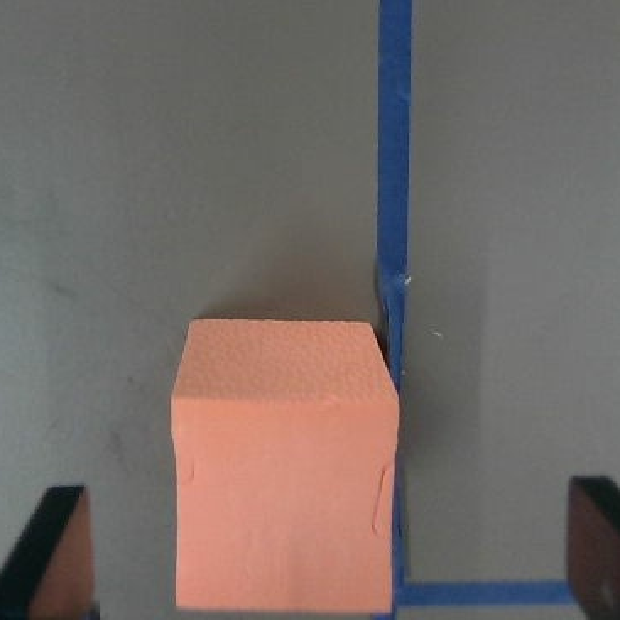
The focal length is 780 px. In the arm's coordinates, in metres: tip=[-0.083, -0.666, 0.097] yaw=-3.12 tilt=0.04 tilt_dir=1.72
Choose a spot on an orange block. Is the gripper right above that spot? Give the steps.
Orange block: at (282, 404)
Where the gripper would land: (312, 420)
Offset right in the picture ≈ -0.007 m
Offset up in the picture ≈ 0.004 m
Picture right, in the arm's axes = (cos(yaw), sin(yaw)) = (cos(-3.12), sin(-3.12)) = (-1.000, -0.022)
Picture up, in the arm's axes = (-sin(yaw), cos(yaw)) = (0.022, -1.000)
Move = offset right * picture right + offset up * picture up = -0.007 * (-1.000, -0.022) + 0.004 * (0.022, -1.000) = (0.007, -0.004) m
Target = tip + move = (-0.083, -0.666) + (0.007, -0.004) = (-0.076, -0.670) m
Distance to move = sqrt(0.007^2 + (-0.004)^2) = 0.008 m
Lined up (within 0.02 m)? 0.008 < 0.02, so yes
